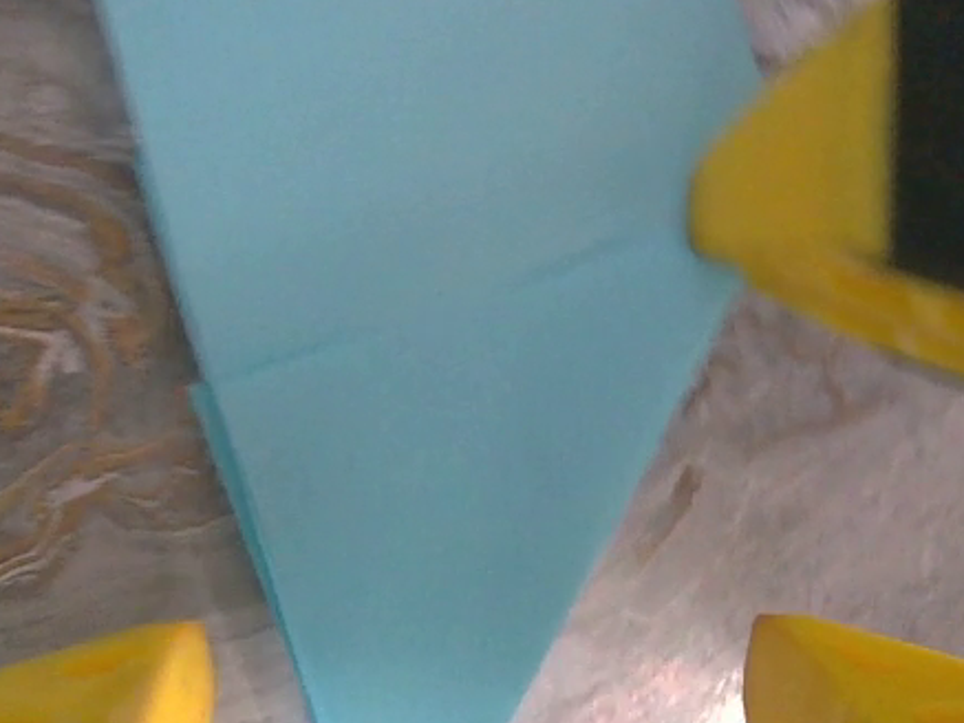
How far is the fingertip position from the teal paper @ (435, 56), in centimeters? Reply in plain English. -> Measured at the fingertips, my distance to the teal paper @ (435, 56) is 10.1 centimeters.
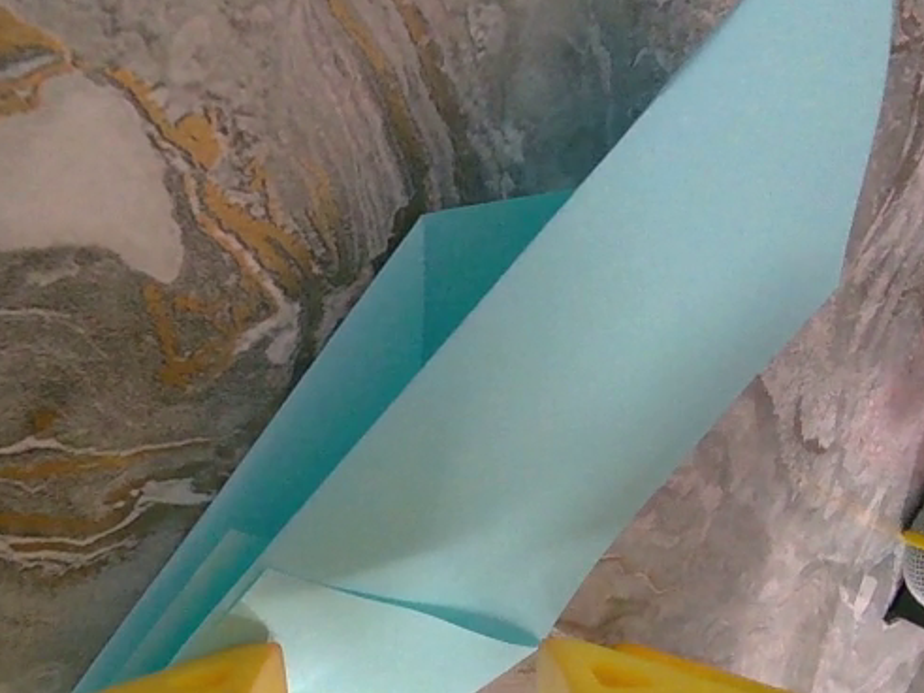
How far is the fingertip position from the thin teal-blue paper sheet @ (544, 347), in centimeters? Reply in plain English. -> Measured at the fingertips, my distance to the thin teal-blue paper sheet @ (544, 347) is 5.0 centimeters.
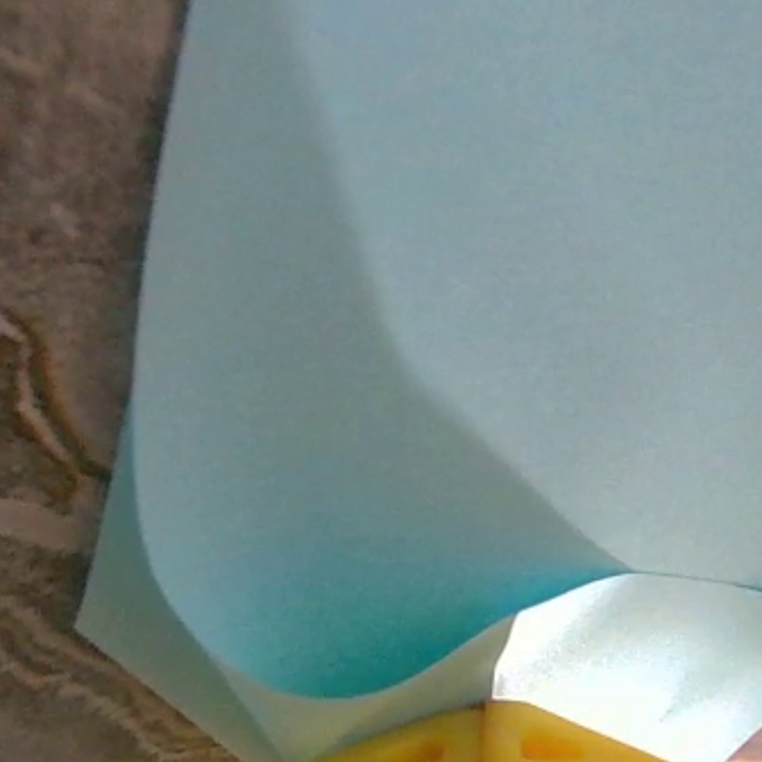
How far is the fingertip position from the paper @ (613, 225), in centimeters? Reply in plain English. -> Measured at the fingertips, my distance to the paper @ (613, 225) is 5.7 centimeters.
